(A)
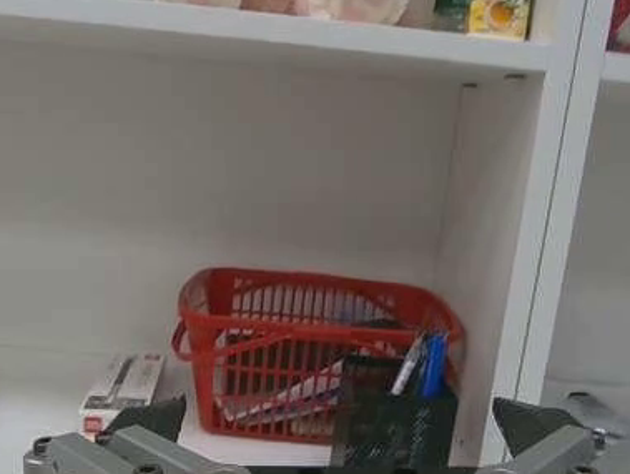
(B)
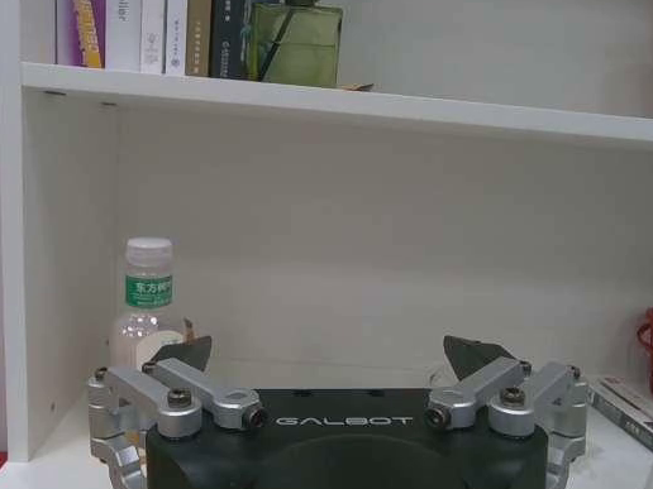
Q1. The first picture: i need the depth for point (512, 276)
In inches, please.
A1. From where the picture was taken, point (512, 276) is about 18.6 inches away.

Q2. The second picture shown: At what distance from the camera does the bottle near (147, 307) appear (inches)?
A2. The range from the camera to the bottle near (147, 307) is 17.1 inches.

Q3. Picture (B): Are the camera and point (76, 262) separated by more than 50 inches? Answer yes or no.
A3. No

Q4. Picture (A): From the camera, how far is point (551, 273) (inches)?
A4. The distance between the lens and point (551, 273) is 18.6 inches.

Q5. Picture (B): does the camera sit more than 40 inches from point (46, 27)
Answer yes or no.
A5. No

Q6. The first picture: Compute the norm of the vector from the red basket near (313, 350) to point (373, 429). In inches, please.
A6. The actual distance between the red basket near (313, 350) and point (373, 429) is close to 4.8 inches.

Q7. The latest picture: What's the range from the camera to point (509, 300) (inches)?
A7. The image puts point (509, 300) at a depth of 27.9 inches.

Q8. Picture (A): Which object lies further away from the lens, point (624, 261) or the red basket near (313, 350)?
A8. Between point (624, 261) and the red basket near (313, 350), the one lying at greater depth is point (624, 261).

